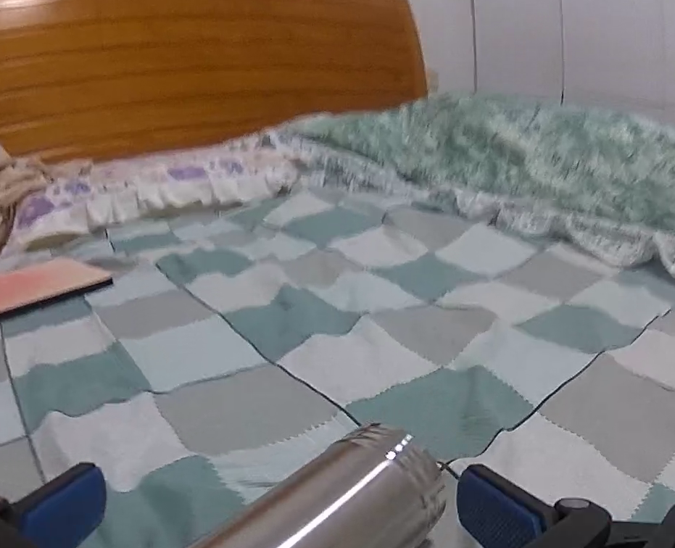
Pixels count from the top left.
does the camera sit more than 800mm from the wooden headboard at 136,63
[a] Yes
[b] No
[a] Yes
How far is the pink tablet at 20,289 from where the picture was taken?
[a] 402mm
[b] 585mm
[b] 585mm
Estimate the camera's range to the spot at pixel 584,413.
[a] 1533mm
[b] 3293mm
[c] 714mm
[d] 332mm
[d] 332mm
Would you say the steel cup at 297,542 is behind the spot at pixel 673,167, depth-wise, from the camera's view?
[a] Yes
[b] No
[b] No
From this vantage point, how far off is the pillows at 136,191?
[a] 431mm
[b] 1825mm
[c] 210mm
[d] 887mm
[d] 887mm
Estimate how far from the lens the spot at pixel 291,135 is.
[a] 1143mm
[b] 503mm
[c] 758mm
[a] 1143mm
Work out how far the spot at pixel 622,133 is from the camera's viewpoint.
[a] 877mm
[b] 434mm
[c] 214mm
[a] 877mm
